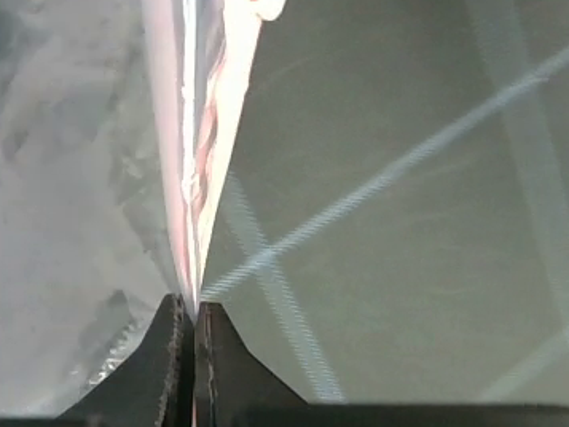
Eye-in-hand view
depth at point x=179, y=104 = 12.5 cm
point x=34, y=285/point x=351, y=48 closer to camera = point x=34, y=285
point x=281, y=262 distance to camera = 19.9 cm
true distance point x=281, y=262 to point x=547, y=338 = 12.8 cm
camera-nearest of point x=93, y=357 and point x=547, y=338 = point x=93, y=357
distance camera to point x=480, y=163 = 22.6 cm
